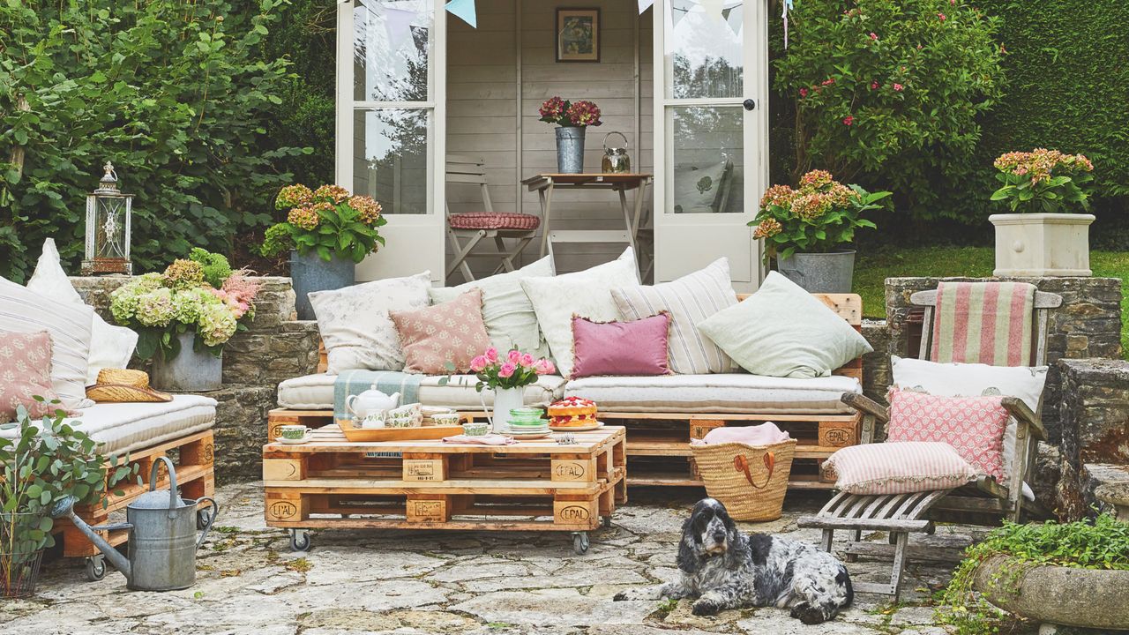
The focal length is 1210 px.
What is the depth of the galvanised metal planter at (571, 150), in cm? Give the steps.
Endpoints: (570, 126), (570, 174)
True size ≈ 31.6 cm
Size in the image = 174 − 126 = 48 px
Depth = focal length × true size / size in the image = 1210 × 31.6 / 48 = 796.6 cm
